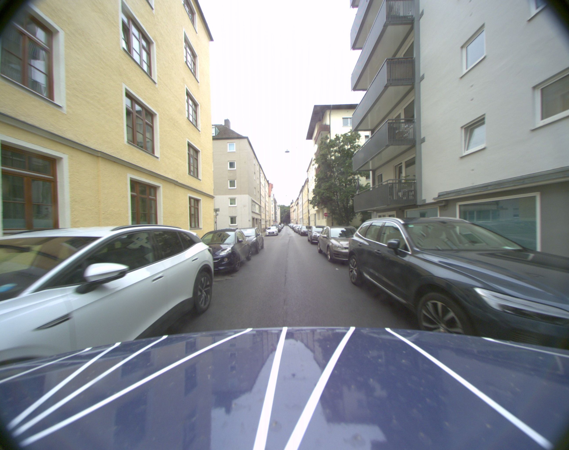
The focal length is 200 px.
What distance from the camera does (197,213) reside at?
44.2 ft

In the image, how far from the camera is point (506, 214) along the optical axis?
582 cm

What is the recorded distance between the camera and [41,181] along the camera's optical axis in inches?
193

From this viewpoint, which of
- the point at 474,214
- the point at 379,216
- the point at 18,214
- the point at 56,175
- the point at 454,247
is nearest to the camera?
the point at 454,247

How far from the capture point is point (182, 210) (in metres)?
11.2

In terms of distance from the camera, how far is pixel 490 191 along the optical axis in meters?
6.03

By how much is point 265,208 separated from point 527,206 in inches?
1952

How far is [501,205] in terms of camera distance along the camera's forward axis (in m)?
5.72

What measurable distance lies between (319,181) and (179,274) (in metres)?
24.9

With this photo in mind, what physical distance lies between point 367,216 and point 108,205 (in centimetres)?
2559

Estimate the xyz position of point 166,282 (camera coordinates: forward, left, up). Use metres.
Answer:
(2.62, 1.56, -0.72)

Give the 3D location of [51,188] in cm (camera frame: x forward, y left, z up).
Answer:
(510, 599, 98)

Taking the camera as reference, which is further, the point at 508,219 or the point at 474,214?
the point at 474,214

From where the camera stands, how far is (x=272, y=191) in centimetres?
7950

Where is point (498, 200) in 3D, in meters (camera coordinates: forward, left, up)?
(5.81, -6.18, 0.76)

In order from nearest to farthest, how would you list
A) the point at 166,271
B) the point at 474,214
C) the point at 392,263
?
1. the point at 166,271
2. the point at 392,263
3. the point at 474,214

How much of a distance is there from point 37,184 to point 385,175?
1446cm

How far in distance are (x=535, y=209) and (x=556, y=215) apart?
547 mm

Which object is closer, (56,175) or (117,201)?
(56,175)

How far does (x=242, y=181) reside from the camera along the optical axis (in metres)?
29.7

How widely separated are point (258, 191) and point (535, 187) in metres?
37.3

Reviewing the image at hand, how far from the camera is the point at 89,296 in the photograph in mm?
1604
